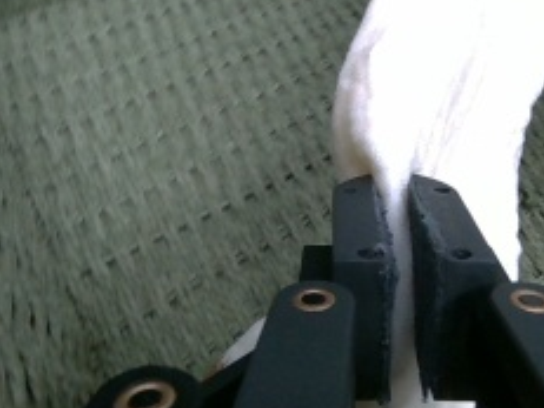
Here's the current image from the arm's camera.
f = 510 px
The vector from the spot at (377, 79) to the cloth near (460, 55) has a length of 2.6 centimeters.
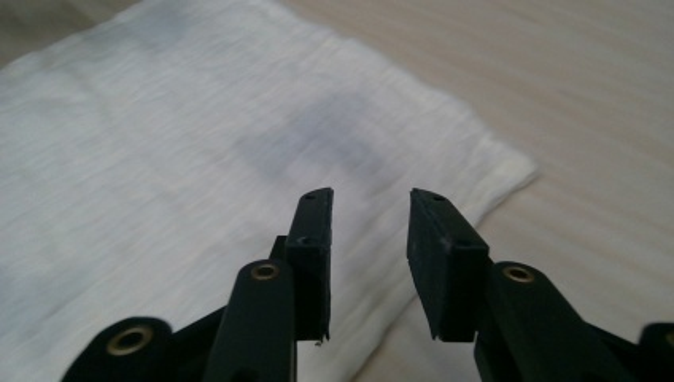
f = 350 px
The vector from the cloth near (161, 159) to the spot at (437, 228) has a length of 15.5 centimeters.
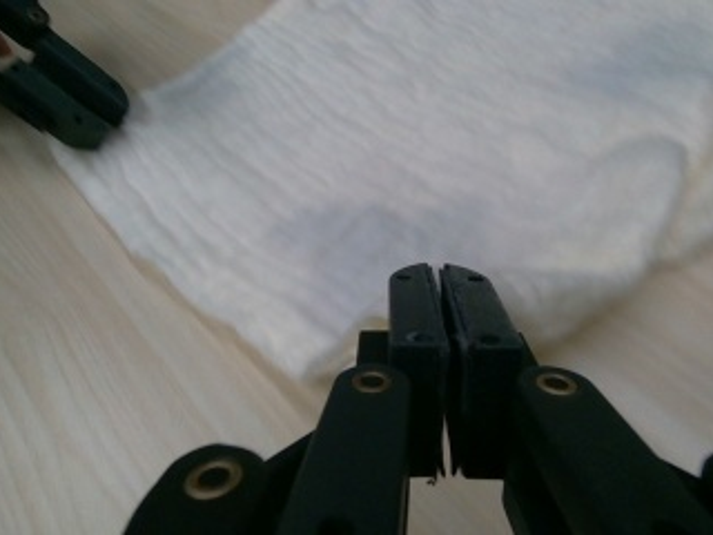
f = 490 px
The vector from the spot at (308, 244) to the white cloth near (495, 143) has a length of 9.0 centimeters.
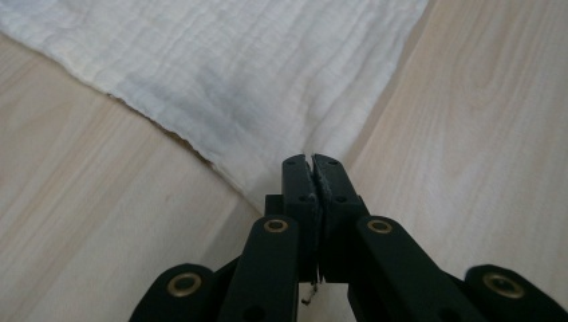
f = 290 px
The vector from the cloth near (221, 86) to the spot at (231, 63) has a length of 1.4 centimeters.
